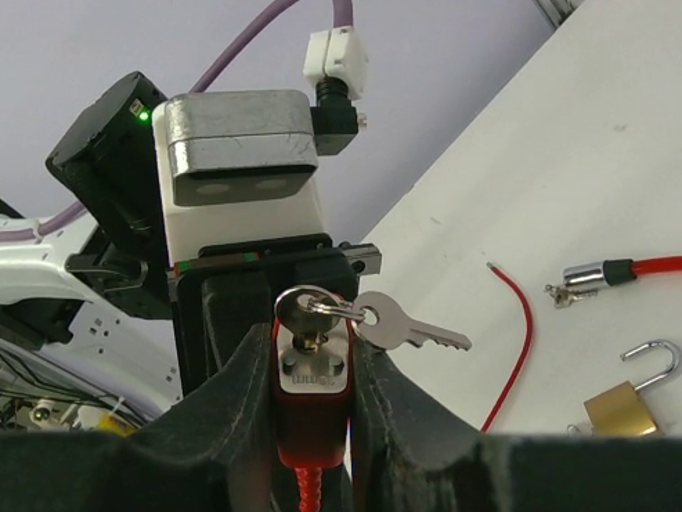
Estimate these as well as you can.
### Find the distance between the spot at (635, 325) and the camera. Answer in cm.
47.1

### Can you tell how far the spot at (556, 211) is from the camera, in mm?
626

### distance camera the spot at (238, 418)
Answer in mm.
81

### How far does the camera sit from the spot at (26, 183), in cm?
79.6

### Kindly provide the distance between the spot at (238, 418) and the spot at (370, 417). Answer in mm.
21

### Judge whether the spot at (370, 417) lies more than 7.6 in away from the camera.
no

